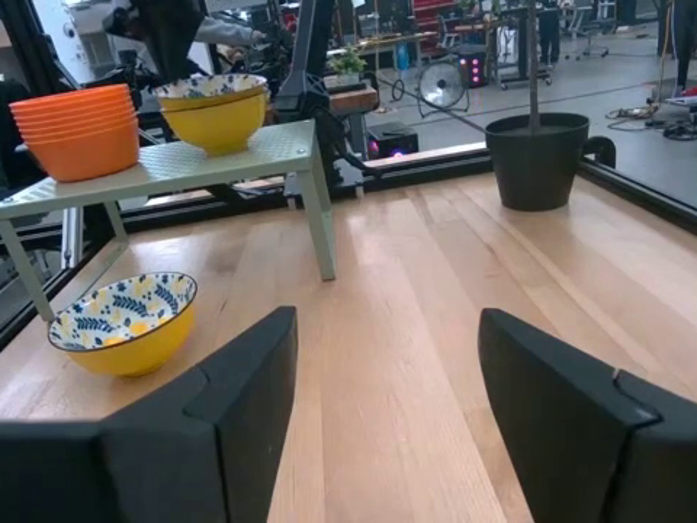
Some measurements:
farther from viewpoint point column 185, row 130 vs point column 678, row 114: Point column 678, row 114.
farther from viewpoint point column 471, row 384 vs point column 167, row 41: Point column 167, row 41.
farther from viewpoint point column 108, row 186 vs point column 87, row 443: Point column 108, row 186.
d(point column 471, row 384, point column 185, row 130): 0.411 metres.
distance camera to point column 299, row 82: 0.666 metres.
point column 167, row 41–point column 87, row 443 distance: 0.582 metres.
